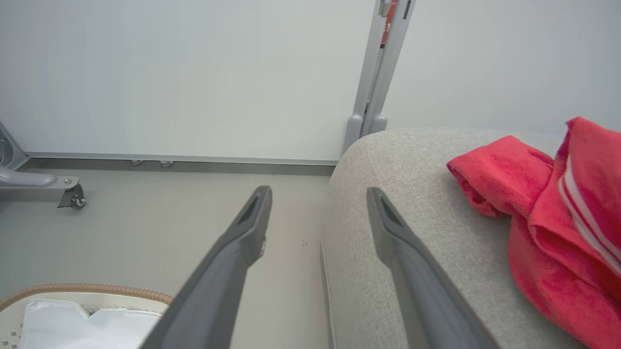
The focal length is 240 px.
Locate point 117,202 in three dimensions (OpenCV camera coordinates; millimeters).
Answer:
(-530, 80, 650)

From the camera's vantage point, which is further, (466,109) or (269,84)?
(466,109)

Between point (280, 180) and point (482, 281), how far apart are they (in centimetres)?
62.5

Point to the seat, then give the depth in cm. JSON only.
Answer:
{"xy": [417, 204], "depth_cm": 26.1}

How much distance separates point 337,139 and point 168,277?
1.755 feet

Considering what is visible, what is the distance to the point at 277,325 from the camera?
456 millimetres

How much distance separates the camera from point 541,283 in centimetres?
15.2

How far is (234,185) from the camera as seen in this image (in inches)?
28.90

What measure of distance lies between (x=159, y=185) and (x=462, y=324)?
0.815 meters

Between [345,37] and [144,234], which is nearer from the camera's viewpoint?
[345,37]

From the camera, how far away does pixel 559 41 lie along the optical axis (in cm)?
54.4

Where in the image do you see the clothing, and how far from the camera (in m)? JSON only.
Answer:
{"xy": [553, 228], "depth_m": 0.141}

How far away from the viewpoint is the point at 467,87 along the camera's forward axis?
61.5cm

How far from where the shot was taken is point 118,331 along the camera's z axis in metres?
0.369

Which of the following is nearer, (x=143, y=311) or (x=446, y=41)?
(x=143, y=311)

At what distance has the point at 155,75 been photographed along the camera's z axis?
547 mm

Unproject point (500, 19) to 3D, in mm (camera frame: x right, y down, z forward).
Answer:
(429, -347, 513)

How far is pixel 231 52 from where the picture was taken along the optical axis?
0.529 m

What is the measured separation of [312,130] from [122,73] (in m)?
0.472
